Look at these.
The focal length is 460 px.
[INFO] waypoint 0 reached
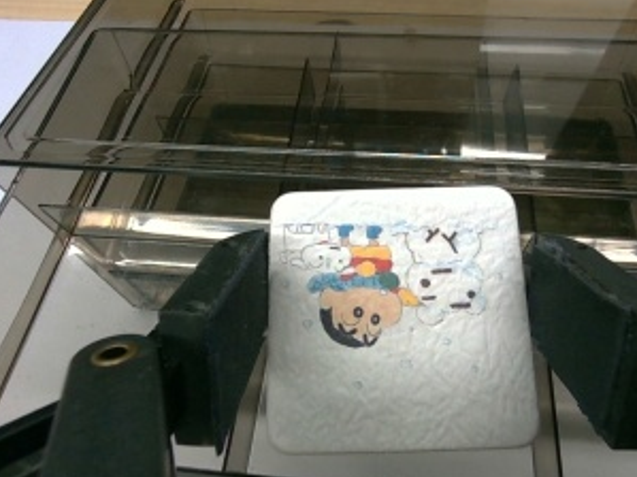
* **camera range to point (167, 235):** 0.154 meters
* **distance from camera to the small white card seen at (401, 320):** 0.085 meters
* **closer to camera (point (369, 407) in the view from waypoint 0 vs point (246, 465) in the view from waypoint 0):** point (369, 407) in the view from waypoint 0
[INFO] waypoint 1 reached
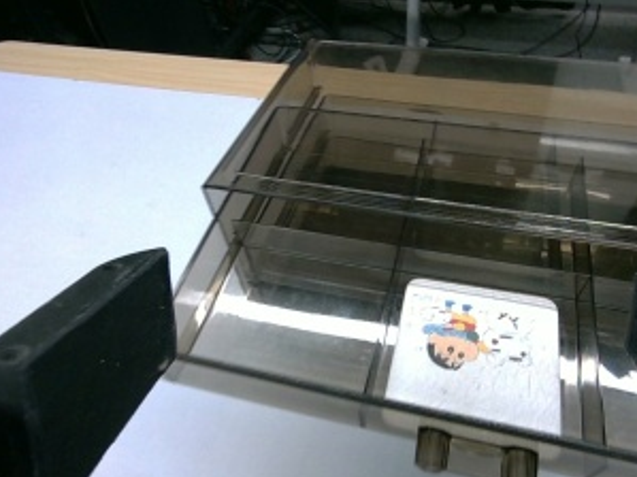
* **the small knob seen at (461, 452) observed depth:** 0.134 meters
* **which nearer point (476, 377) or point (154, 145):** point (476, 377)
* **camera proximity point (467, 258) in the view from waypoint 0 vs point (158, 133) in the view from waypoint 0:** point (467, 258) in the view from waypoint 0
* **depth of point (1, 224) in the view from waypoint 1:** 0.347 meters
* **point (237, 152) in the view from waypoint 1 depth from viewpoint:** 0.203 meters
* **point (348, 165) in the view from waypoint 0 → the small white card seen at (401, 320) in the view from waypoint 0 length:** 0.050 meters
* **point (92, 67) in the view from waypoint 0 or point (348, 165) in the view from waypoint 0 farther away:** point (92, 67) in the view from waypoint 0
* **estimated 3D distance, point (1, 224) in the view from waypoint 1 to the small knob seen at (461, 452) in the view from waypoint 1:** 0.350 meters
